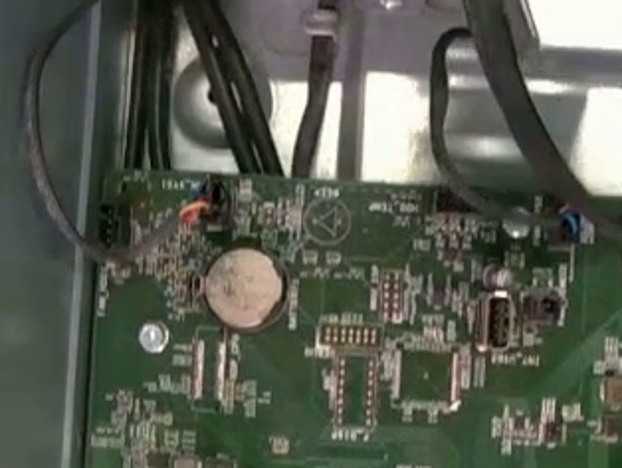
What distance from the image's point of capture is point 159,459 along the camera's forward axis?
0.207 m

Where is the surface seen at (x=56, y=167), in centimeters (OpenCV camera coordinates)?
(-6.0, -1.5, 19.5)

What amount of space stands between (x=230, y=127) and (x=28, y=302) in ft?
0.246

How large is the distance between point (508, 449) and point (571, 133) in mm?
91

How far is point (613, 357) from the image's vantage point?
0.660 ft

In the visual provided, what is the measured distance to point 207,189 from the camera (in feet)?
0.644

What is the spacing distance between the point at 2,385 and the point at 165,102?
9.7 cm

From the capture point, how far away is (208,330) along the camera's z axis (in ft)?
0.692

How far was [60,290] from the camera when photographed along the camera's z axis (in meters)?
0.199

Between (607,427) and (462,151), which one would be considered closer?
(607,427)

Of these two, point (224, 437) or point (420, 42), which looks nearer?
point (224, 437)

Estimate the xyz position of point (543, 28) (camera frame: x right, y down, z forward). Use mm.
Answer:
(39, -34, 130)

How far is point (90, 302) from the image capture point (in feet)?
0.698

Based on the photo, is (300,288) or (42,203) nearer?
(42,203)

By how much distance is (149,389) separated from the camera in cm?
21.0

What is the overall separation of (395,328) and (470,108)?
6.8cm

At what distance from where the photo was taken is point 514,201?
208 millimetres

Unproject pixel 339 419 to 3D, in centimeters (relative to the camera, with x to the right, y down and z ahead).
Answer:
(0.8, 4.9, 20.5)

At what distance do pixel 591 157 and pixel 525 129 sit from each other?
8.0cm

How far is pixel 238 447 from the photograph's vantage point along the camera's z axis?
8.13 inches

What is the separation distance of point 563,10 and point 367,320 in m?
0.102
